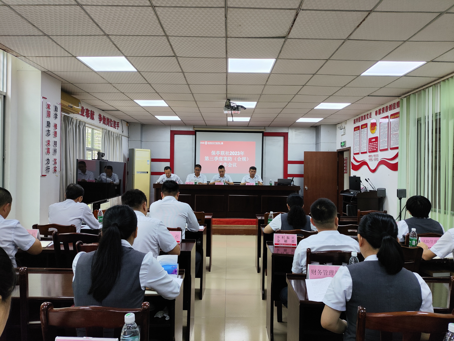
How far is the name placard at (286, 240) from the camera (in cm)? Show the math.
Endpoints: (273, 239), (297, 240)
Actual size ≈ 21.3 cm
Apparent size = sqrt((297 - 273)^2 + (240 - 239)^2) = 24 px
Focal length ≈ 310 px
Depth = focal length * actual size / apparent size = 310 * 21.3 / 24 = 275.1 cm
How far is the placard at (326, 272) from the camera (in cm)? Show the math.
Endpoints: (308, 264), (341, 265)
Actual size ≈ 20.2 cm
Apparent size = sqrt((341 - 308)^2 + (265 - 264)^2) = 33 px
Depth = focal length * actual size / apparent size = 310 * 20.2 / 33 = 189.8 cm
